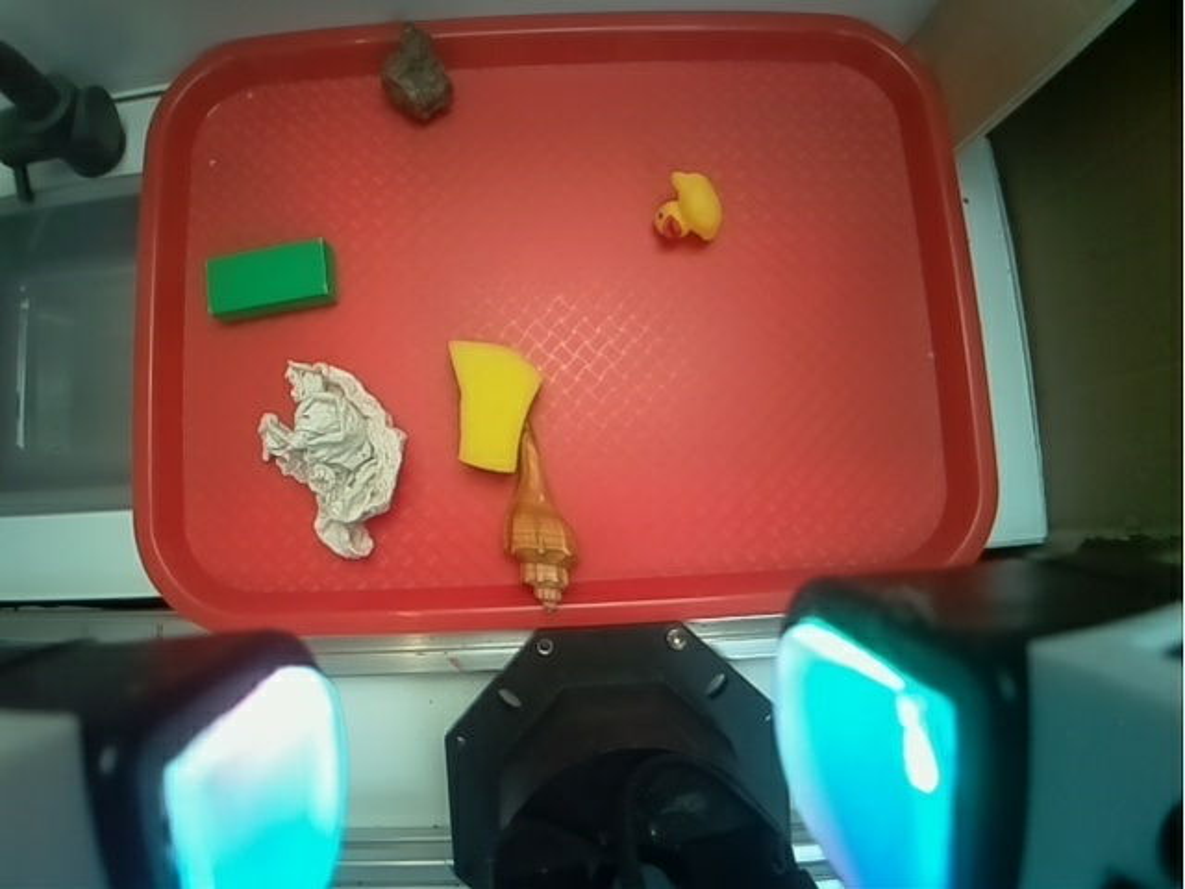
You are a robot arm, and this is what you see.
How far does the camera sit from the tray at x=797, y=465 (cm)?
Its depth is about 30.9 centimetres.
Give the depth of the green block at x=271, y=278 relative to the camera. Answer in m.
Estimated at 0.303 metres.
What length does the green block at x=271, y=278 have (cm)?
My estimate is 6.6 centimetres.
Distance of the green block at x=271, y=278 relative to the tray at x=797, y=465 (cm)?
I'd say 28.3 centimetres.
